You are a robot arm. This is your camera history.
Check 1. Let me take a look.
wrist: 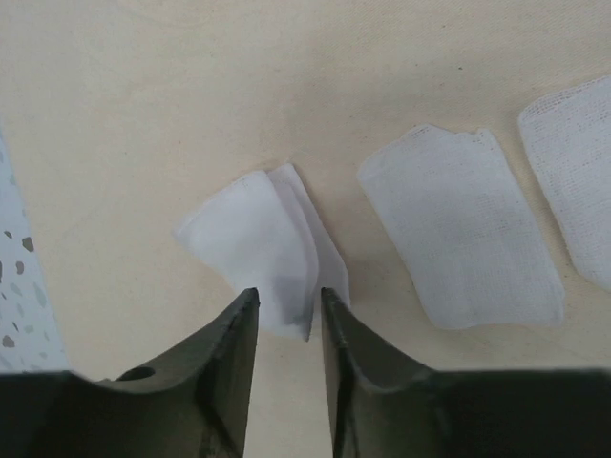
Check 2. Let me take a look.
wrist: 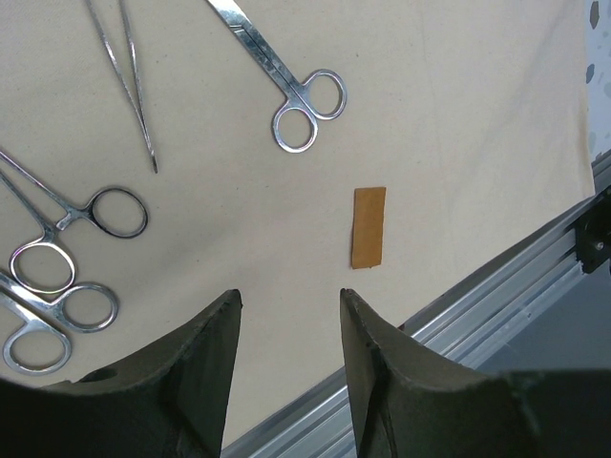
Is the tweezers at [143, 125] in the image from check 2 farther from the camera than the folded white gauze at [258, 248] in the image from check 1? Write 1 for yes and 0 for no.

1

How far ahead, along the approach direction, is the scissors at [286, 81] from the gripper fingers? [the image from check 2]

4.6 inches

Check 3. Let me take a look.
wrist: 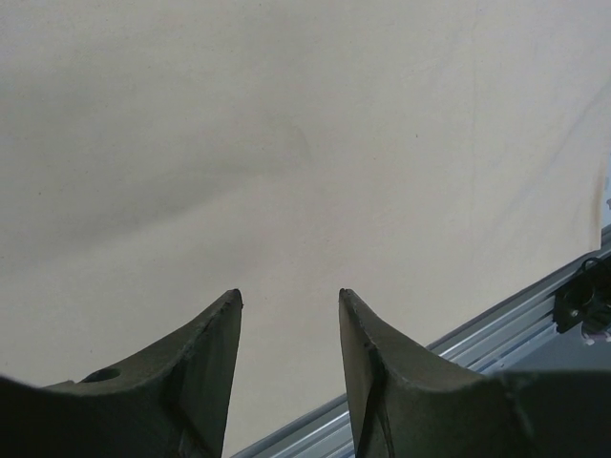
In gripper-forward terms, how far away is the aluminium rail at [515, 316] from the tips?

4.7 inches

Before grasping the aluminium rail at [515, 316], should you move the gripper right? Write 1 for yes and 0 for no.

1

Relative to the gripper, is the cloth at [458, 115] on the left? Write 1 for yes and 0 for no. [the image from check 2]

0

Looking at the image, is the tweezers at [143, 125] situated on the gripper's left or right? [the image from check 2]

left

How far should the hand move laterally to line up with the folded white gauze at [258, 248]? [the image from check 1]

left 0.5 inches

